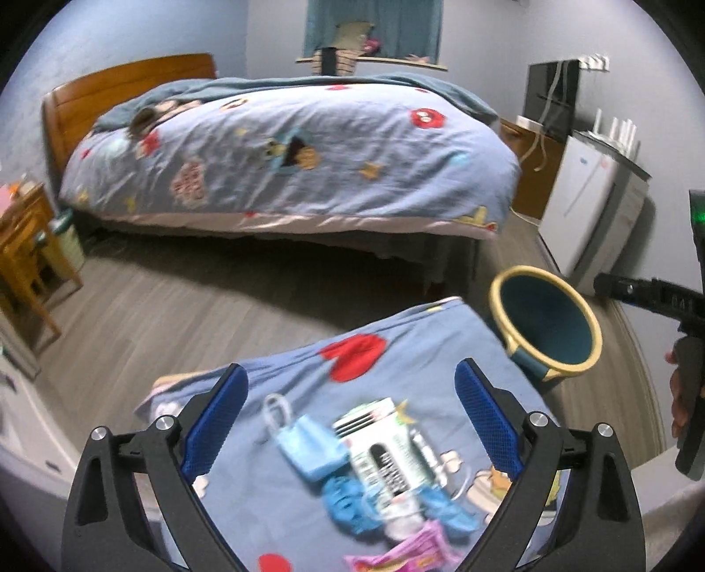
Give me the range from the camera to the surface at x=499, y=501. Round it. 21 cm
Give me the range from the camera to the surface at x=517, y=97. Round it. 189 cm
Give me the range from the camera to the surface at x=484, y=154. Round it. 42 cm
Give me the range from the camera to the surface at x=487, y=302. Round it. 79 cm
Give me the range from the camera to the surface at x=503, y=364. Round it. 35 cm
